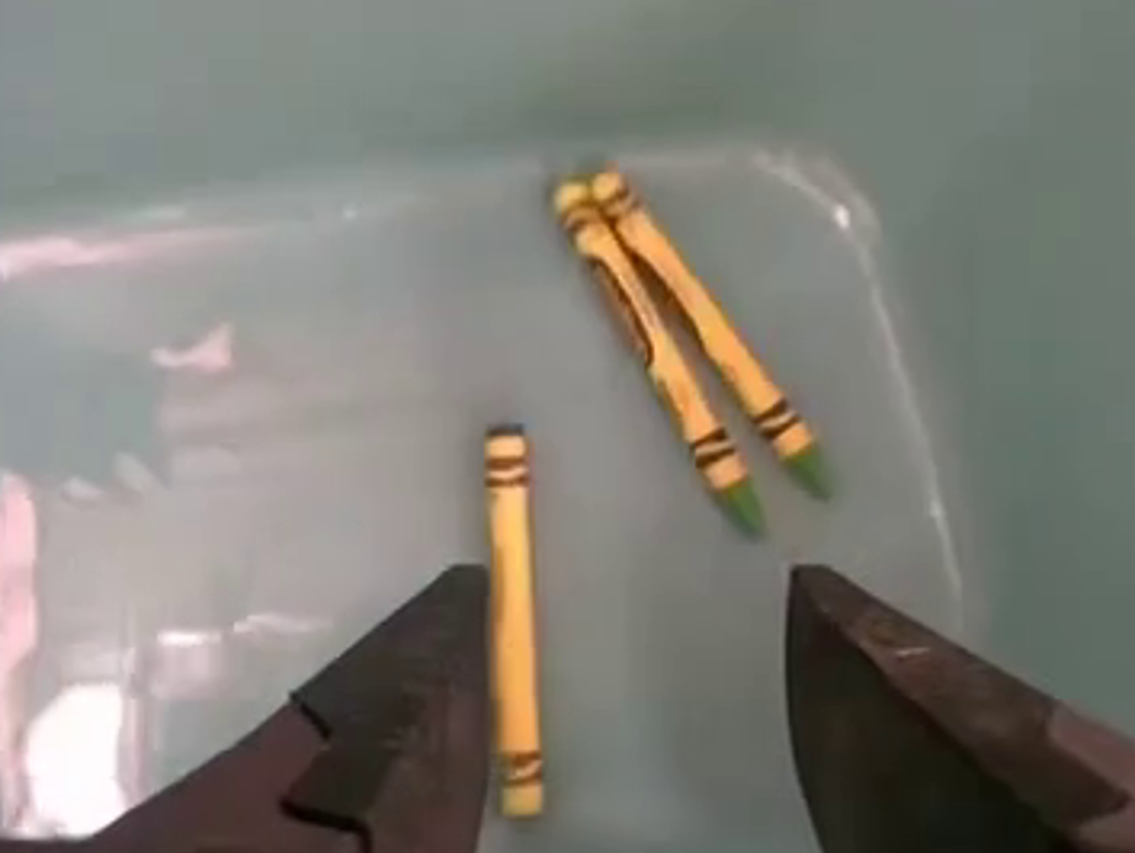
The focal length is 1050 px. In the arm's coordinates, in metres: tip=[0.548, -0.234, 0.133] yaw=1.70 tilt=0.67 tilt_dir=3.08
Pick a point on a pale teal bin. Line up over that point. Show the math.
Pale teal bin: at (1085, 524)
Going straight down, the gripper lands at: (532, 694)
Error right in the picture ≈ 0.110 m
Error up in the picture ≈ 0.033 m
Picture right, in the arm's axes = (cos(yaw), sin(yaw)) = (cos(1.70), sin(1.70)) = (-0.129, 0.992)
Picture up, in the arm's axes = (-sin(yaw), cos(yaw)) = (-0.992, -0.129)
Move = error right * picture right + error up * picture up = 0.110 * (-0.129, 0.992) + 0.033 * (-0.992, -0.129) = (-0.047, 0.105) m
Goal = tip + move = (0.548, -0.234) + (-0.047, 0.105) = (0.501, -0.129) m
Distance to move = sqrt((-0.047)^2 + 0.105^2) = 0.115 m
Lined up already (within 0.02 m)? 0.115 >= 0.02, so no
